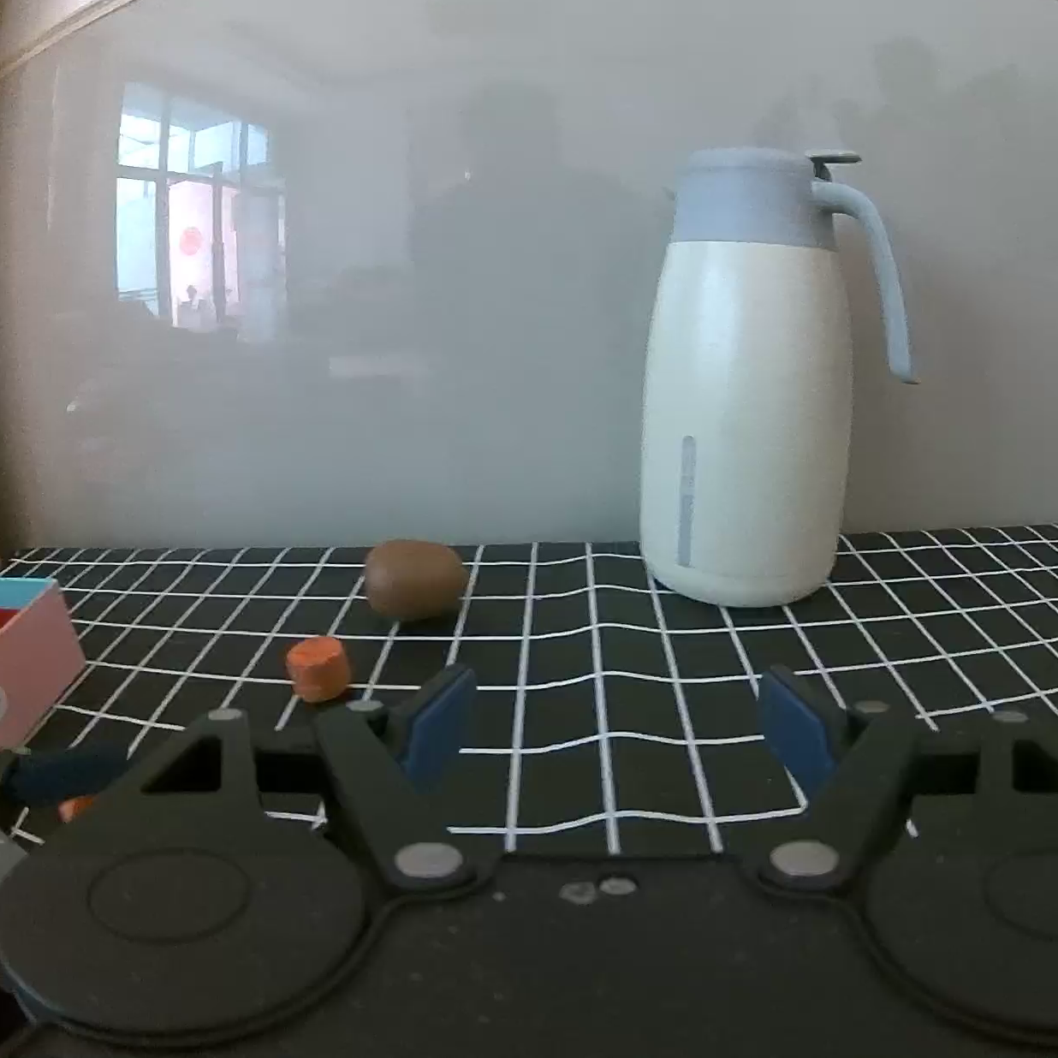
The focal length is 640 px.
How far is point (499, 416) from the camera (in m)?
0.456
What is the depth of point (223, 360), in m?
0.427
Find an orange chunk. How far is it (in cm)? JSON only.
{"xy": [317, 669], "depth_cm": 27.8}
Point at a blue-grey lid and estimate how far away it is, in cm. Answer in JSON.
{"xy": [751, 202], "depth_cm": 30.2}
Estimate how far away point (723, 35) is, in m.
0.363
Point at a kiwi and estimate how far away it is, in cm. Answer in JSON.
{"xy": [415, 579], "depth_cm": 34.3}
